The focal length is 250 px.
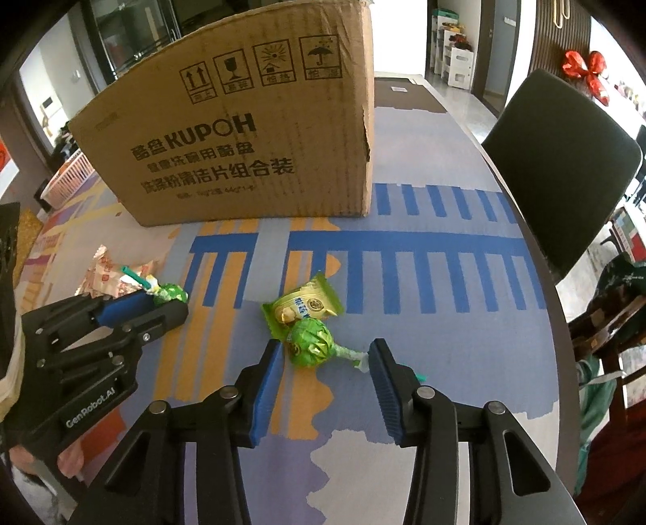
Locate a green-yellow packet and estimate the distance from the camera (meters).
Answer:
[305, 304], 0.136 meters

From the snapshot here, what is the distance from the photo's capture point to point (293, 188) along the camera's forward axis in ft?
0.514

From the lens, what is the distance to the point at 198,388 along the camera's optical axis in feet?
0.427

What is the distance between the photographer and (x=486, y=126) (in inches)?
64.41

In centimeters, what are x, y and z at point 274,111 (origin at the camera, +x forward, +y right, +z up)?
(10.5, -2.7, 8.5)

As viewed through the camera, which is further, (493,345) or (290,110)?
(493,345)

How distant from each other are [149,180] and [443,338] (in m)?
0.236

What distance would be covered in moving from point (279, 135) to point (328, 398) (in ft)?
0.477

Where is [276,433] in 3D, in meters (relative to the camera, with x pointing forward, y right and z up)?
(0.115, -0.027, -0.085)

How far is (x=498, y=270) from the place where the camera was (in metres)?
0.148

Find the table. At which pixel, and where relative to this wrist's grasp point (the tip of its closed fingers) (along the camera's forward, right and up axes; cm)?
(443,343), offset (0.1, 6.7, -0.1)

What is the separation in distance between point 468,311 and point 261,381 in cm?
12.7

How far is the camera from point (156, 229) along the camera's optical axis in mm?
206

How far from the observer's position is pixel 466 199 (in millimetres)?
183

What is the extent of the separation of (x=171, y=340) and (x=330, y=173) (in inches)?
6.10

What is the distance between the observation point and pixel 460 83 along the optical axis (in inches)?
82.93

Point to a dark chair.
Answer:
(565,169)

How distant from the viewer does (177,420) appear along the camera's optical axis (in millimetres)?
62

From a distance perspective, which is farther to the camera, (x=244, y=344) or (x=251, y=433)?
(x=244, y=344)

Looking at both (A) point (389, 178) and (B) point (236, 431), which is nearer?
(B) point (236, 431)
